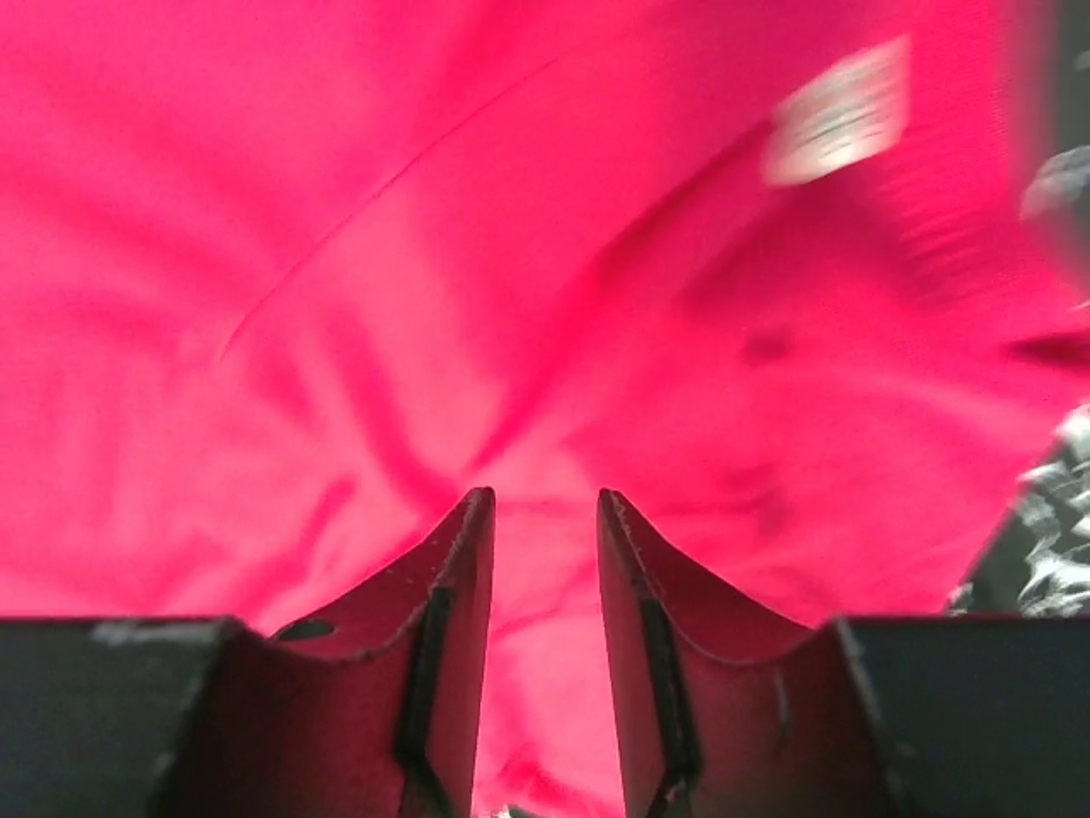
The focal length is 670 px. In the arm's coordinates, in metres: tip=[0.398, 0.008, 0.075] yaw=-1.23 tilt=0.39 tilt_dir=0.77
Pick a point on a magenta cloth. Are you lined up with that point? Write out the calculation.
Magenta cloth: at (353, 263)
Where the gripper would land: (578, 384)
Error right in the picture ≈ -0.065 m
Error up in the picture ≈ 0.035 m
Picture right, in the arm's axes = (cos(yaw), sin(yaw)) = (cos(-1.23), sin(-1.23)) = (0.334, -0.942)
Picture up, in the arm's axes = (-sin(yaw), cos(yaw)) = (0.942, 0.334)
Move = error right * picture right + error up * picture up = -0.065 * (0.334, -0.942) + 0.035 * (0.942, 0.334) = (0.011, 0.073) m
New position = tip + move = (0.398, 0.008) + (0.011, 0.073) = (0.409, 0.081) m
Length of the move = sqrt(0.011^2 + 0.073^2) = 0.074 m
Lined up (within 0.02 m)? 0.074 >= 0.02, so no
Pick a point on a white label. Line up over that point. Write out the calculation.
White label: at (845, 118)
Where the gripper would land: (578, 384)
Error right in the picture ≈ 0.062 m
Error up in the picture ≈ 0.073 m
Picture right, in the arm's axes = (cos(yaw), sin(yaw)) = (cos(-1.23), sin(-1.23)) = (0.334, -0.942)
Picture up, in the arm's axes = (-sin(yaw), cos(yaw)) = (0.942, 0.334)
Move = error right * picture right + error up * picture up = 0.062 * (0.334, -0.942) + 0.073 * (0.942, 0.334) = (0.089, -0.034) m
New position = tip + move = (0.398, 0.008) + (0.089, -0.034) = (0.487, -0.026) m
Length of the move = sqrt(0.089^2 + (-0.034)^2) = 0.095 m
Already lined up (within 0.02 m)? 0.095 >= 0.02, so no
